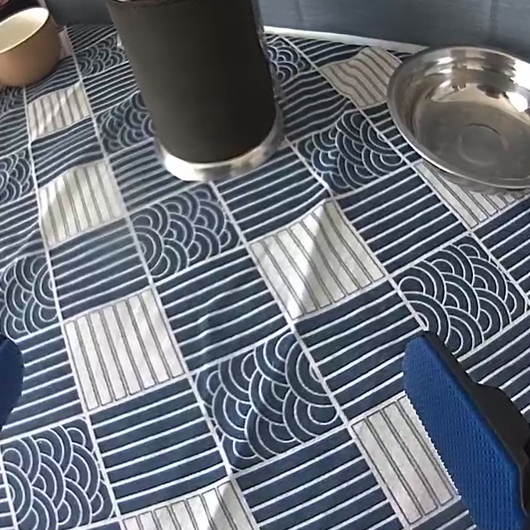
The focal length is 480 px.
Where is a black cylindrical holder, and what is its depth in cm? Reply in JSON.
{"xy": [192, 49], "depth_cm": 30.8}
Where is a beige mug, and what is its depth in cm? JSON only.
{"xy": [19, 49], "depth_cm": 50.6}
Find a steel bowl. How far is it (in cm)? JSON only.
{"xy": [492, 119], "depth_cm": 36.0}
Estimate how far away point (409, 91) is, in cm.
36.5
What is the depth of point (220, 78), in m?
0.329
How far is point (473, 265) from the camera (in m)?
0.292
